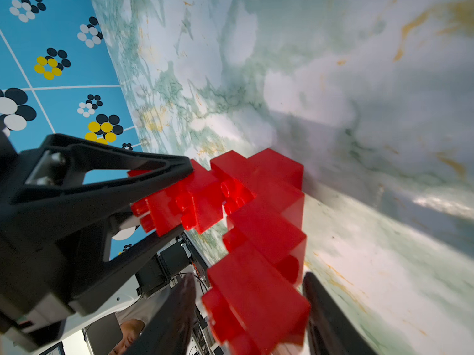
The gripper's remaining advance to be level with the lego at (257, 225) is 7 millimeters.
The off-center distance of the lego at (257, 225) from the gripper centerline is 6 millimeters right.
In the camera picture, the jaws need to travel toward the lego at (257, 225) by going up.
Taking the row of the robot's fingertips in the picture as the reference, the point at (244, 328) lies below it.
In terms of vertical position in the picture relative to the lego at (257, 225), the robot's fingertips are further down.
